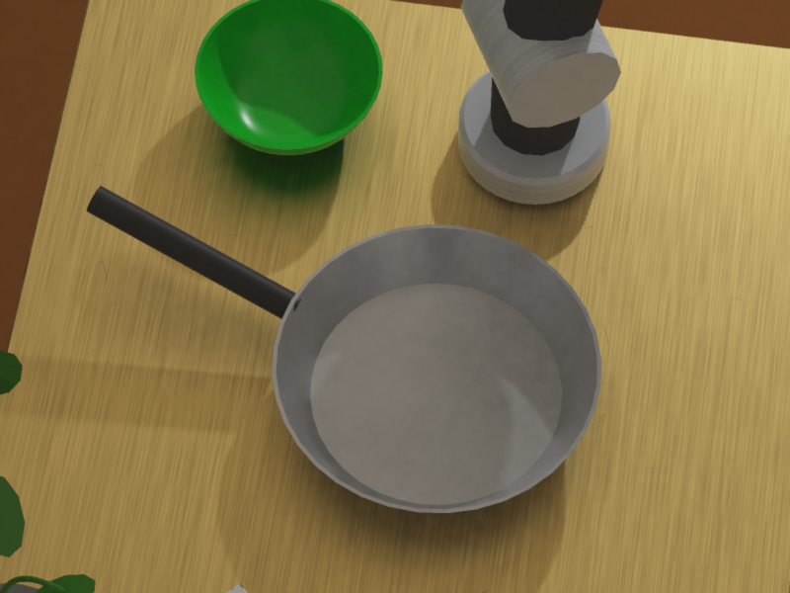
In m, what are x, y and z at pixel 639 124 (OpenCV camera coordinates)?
(0.189, -0.133, 2.634)

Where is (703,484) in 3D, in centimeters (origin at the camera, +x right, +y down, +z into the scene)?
(22.5, 13.7, 247.7)

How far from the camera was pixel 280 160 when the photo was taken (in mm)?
2616

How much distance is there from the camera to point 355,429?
8.185 feet

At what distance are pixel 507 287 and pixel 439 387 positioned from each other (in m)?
0.095

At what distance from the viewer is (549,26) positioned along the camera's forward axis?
2.436m

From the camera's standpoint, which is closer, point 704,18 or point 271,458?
point 271,458

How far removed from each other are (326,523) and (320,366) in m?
0.128

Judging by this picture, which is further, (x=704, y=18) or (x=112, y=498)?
(x=704, y=18)

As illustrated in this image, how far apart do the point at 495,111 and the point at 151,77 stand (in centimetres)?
28.3

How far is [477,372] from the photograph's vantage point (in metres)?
2.519

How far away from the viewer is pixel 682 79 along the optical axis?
2.655 metres

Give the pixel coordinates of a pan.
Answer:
(416, 359)

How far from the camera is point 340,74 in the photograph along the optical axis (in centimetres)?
264.4

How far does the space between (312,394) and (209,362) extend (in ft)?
0.270

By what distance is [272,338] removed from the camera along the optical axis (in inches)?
99.91

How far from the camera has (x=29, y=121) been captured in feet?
12.148
